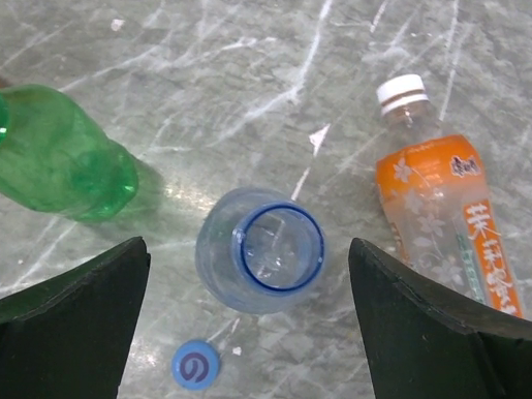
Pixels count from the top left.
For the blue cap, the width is 3.1 centimetres.
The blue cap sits 27.3 centimetres from the camera.
